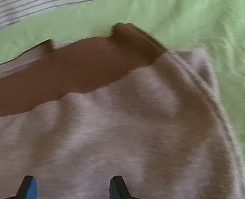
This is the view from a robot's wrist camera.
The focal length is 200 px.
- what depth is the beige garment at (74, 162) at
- 0.150 meters.
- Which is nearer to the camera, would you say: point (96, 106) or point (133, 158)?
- Point (133, 158).
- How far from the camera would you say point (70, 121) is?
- 0.179 meters.
